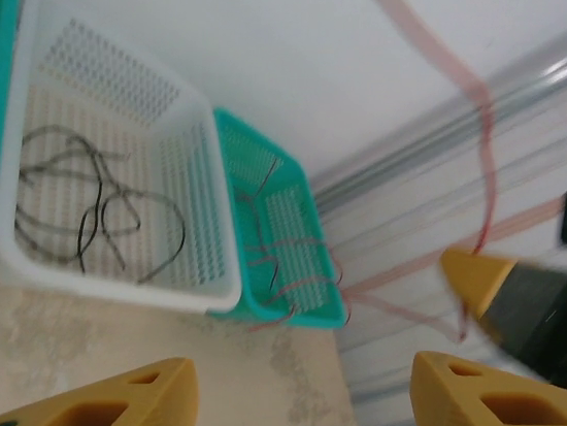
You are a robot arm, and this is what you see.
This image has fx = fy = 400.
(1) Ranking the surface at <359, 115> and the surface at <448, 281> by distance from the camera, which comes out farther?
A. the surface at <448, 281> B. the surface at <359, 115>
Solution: B.
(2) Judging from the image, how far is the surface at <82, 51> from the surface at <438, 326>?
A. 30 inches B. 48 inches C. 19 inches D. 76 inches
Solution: A.
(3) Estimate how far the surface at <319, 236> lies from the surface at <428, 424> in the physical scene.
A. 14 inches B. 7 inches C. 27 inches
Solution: C.
